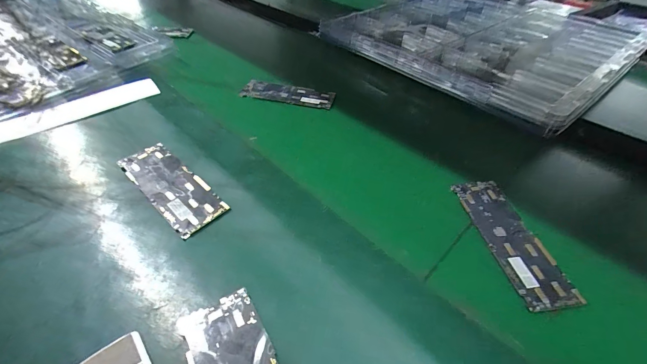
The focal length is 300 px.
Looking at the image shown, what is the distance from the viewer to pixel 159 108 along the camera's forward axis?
35.5cm

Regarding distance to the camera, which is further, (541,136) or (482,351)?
(541,136)

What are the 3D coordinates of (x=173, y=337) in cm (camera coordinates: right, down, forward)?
(-9.3, 9.6, 18.8)

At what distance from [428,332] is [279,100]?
0.320 meters

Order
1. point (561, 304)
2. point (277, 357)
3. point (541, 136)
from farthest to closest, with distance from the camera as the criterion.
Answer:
point (541, 136) → point (561, 304) → point (277, 357)

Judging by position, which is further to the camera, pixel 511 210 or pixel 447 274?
pixel 511 210

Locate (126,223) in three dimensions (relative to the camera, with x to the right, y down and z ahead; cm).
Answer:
(-16.6, 3.5, 25.6)

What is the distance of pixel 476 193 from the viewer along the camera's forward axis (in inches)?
11.32

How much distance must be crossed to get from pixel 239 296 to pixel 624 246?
342 millimetres

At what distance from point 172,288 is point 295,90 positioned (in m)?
0.294

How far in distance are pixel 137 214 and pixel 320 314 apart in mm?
177

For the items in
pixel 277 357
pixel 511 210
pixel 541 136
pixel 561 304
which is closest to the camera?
pixel 277 357

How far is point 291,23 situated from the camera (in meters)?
0.634

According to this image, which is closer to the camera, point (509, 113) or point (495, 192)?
point (495, 192)

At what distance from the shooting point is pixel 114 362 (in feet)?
0.575

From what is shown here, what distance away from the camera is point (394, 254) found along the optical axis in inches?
9.19

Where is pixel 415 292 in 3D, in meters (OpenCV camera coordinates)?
(0.064, 0.076, 0.211)

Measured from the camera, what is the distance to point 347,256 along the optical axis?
23.0 centimetres

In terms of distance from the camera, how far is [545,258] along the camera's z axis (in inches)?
9.50

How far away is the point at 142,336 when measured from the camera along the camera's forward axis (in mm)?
188

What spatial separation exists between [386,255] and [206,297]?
13.1 cm

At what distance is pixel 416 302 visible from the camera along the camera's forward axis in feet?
0.672
